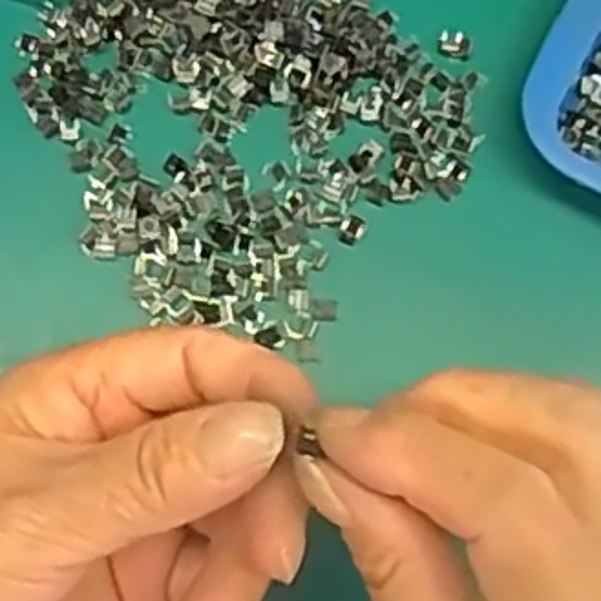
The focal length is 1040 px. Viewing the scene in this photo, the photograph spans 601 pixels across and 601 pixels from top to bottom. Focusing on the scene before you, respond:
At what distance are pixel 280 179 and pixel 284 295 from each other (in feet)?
0.121

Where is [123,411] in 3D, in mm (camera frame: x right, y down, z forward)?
(-41, 26, 240)

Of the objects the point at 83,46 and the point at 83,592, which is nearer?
the point at 83,592

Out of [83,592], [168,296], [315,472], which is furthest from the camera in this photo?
[168,296]

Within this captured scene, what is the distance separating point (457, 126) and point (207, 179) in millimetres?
82

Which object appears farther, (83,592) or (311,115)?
(311,115)

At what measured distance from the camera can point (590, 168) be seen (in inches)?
12.61

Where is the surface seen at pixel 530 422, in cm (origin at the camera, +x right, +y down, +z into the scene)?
(4.3, 2.3, 20.5)

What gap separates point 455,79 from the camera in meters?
0.338

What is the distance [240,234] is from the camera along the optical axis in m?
0.322

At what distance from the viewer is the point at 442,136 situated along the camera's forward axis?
13.12 inches

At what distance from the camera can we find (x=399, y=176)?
32.9cm

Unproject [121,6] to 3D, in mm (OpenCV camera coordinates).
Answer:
(-58, -96, 329)

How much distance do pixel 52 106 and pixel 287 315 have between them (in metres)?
0.100

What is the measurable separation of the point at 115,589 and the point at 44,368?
61 mm

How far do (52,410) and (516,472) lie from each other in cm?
10.4

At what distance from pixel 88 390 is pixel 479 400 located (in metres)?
0.089

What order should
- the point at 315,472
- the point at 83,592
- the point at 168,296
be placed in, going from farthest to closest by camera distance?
the point at 168,296, the point at 83,592, the point at 315,472

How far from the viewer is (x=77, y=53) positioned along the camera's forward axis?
32.8 centimetres

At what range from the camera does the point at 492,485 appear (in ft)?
0.644

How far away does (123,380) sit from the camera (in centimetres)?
24.0

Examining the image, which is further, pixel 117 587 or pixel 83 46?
pixel 83 46

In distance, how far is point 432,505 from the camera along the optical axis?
20.0 centimetres
